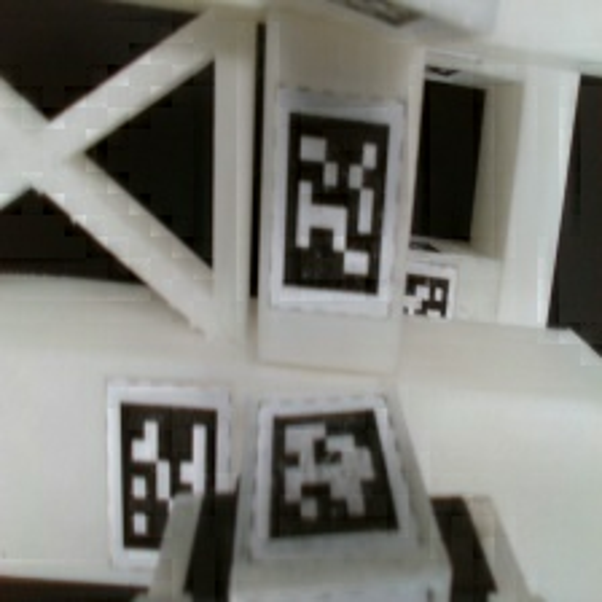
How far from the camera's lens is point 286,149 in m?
0.09

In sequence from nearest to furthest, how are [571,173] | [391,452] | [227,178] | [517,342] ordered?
[391,452]
[227,178]
[517,342]
[571,173]

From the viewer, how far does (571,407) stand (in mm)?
98

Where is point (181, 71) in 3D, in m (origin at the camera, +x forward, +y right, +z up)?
(0.090, -0.026, 0.027)

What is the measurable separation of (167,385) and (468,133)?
0.505ft

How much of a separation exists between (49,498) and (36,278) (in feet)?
0.13

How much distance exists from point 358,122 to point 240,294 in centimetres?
3.5

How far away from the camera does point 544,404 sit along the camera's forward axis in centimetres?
9.7

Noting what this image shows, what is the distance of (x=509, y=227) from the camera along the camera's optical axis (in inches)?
6.70

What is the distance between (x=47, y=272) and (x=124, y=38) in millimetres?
69

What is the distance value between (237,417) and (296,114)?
39 mm

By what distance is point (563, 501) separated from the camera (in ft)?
0.33

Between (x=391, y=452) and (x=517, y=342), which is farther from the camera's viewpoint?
(x=517, y=342)

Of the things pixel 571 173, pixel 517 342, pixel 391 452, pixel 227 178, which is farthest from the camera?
pixel 571 173

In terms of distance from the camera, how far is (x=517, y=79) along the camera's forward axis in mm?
164

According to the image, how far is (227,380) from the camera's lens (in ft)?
0.30

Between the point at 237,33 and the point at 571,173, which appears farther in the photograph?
the point at 571,173

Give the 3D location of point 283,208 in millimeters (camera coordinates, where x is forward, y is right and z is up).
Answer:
(88, -4, 10)

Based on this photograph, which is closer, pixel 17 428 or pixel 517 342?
pixel 17 428

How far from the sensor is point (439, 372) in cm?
10.0

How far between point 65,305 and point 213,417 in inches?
1.66

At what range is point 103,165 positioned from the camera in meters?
0.18

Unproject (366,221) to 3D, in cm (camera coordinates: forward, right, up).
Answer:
(8.9, 1.3, 0.9)
